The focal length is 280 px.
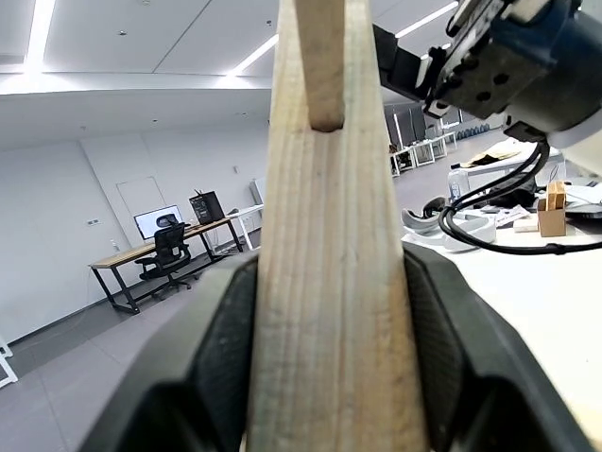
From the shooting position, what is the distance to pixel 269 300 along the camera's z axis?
0.076 metres

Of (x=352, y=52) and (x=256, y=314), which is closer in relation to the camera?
(x=256, y=314)

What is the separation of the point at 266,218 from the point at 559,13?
0.205 metres

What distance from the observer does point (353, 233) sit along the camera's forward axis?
8.2 cm

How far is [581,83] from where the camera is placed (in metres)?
0.161

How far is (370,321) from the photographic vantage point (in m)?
0.070

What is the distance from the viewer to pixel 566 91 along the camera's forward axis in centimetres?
16.4

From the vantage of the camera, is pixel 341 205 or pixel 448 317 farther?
pixel 341 205

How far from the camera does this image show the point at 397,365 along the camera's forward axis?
6.5cm

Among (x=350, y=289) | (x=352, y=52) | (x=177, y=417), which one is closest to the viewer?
(x=177, y=417)

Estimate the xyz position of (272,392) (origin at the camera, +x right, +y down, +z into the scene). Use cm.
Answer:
(-0.7, 4.0, 6.7)

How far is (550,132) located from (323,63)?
0.595 feet

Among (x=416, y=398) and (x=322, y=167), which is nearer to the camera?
(x=416, y=398)

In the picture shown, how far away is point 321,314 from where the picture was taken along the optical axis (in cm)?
7.3

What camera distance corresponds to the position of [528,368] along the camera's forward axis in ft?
0.157

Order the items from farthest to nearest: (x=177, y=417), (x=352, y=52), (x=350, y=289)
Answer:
(x=352, y=52) → (x=350, y=289) → (x=177, y=417)

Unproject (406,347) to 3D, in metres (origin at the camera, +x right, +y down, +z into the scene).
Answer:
(0.026, 0.029, 0.067)

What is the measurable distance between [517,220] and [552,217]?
0.416 ft

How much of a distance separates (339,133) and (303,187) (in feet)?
0.076

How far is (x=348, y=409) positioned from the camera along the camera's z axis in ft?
0.210

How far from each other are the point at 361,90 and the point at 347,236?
5.5 cm

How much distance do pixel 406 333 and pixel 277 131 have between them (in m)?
0.076

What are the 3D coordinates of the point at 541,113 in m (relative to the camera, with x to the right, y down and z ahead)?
(0.147, -0.069, 0.172)
